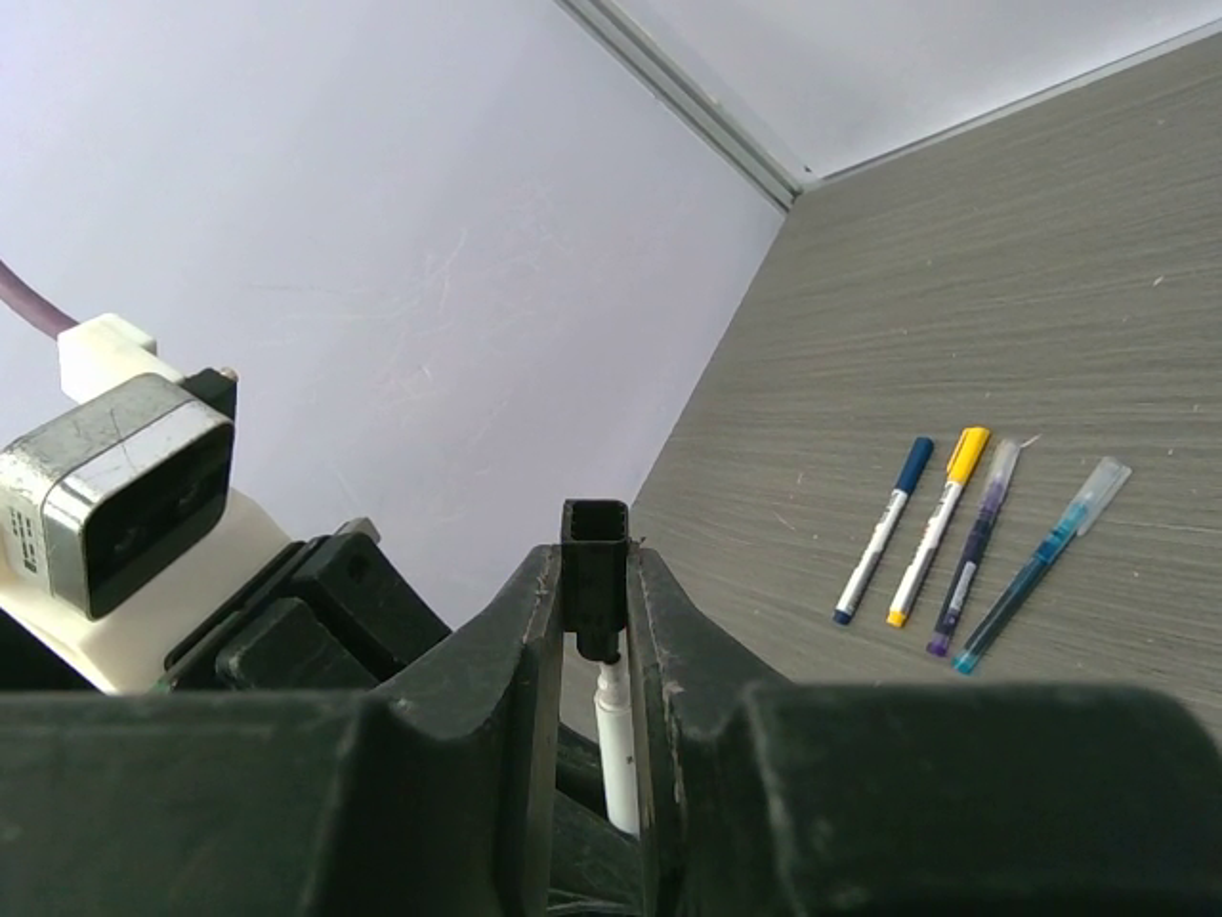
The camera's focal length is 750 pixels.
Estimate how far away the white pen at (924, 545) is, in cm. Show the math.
Actual size ≈ 13.8 cm
Endpoints: (889, 624), (978, 429)
Size in pixels = √((978 − 889)² + (624 − 429)²) = 214 px
Distance from the camera = focal length × actual size ÷ size in pixels = 750 × 13.8 ÷ 214 = 48.4 cm
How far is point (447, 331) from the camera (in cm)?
78.2
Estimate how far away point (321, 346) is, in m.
0.733
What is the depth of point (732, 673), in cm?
8.2
